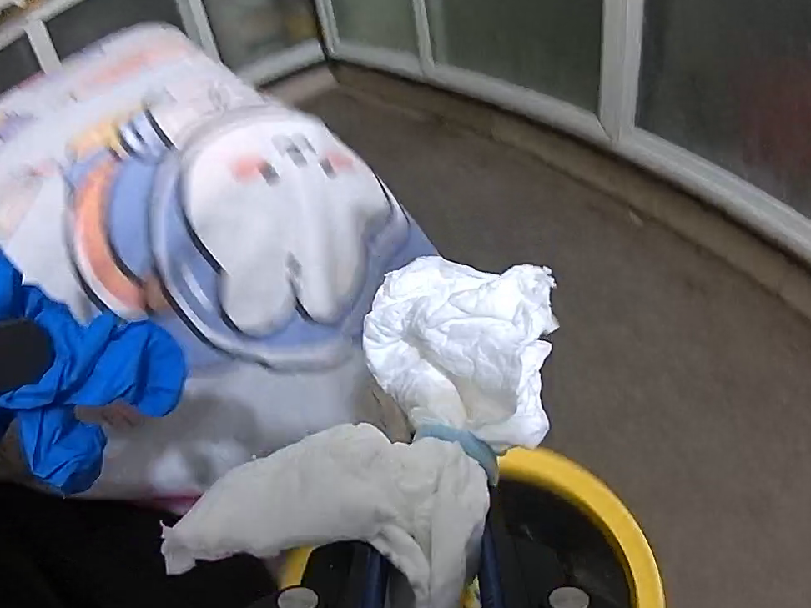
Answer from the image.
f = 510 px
Q: Tallying items from right to left across the image, does the crumpled white tissue wad get tallied before the blue glove?
A: yes
Q: If the crumpled white tissue wad and the blue glove swapped places, which one would move rightward in the picture, the crumpled white tissue wad or the blue glove?
A: the blue glove
